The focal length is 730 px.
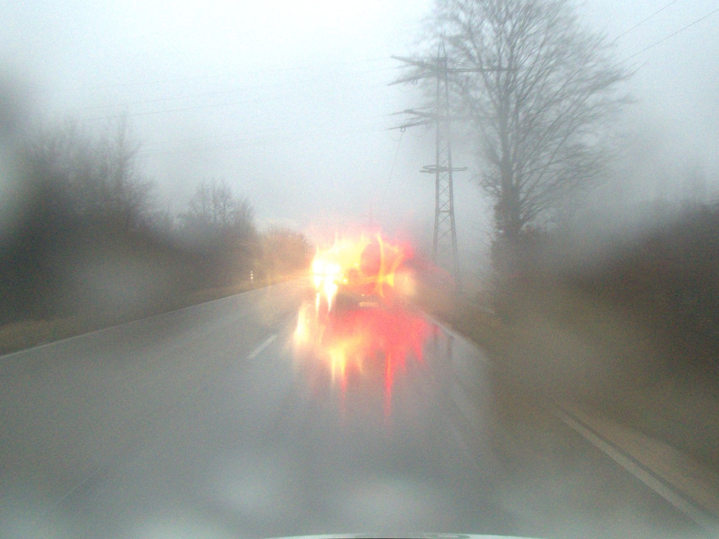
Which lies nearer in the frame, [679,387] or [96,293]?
[679,387]

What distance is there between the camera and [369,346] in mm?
17542

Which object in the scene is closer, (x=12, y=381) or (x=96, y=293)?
(x=12, y=381)

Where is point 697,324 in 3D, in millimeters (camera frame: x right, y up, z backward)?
(4691, -729, -9966)

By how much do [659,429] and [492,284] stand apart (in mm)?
19431

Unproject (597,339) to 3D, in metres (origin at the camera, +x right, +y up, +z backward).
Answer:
(4.59, -1.28, -13.93)

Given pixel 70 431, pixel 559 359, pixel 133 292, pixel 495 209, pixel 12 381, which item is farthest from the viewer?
pixel 133 292

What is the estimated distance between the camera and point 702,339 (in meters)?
10.2

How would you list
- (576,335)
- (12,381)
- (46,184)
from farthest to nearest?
(46,184)
(576,335)
(12,381)

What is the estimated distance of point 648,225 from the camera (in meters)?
12.9

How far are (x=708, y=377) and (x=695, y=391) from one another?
9.8 inches

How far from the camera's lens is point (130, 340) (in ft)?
46.5

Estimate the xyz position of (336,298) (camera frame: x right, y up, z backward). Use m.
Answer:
(-0.55, -0.66, -17.50)

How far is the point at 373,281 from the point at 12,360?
8.51 meters

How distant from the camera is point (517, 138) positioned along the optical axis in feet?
83.7

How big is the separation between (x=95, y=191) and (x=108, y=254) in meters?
2.43

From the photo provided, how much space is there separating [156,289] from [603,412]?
98.9 ft

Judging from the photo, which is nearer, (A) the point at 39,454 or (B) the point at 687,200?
(A) the point at 39,454

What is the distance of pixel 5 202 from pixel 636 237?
1659 centimetres

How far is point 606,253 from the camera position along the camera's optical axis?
505 inches

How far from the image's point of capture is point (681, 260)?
11289mm

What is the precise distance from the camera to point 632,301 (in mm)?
13221

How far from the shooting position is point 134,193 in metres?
31.9
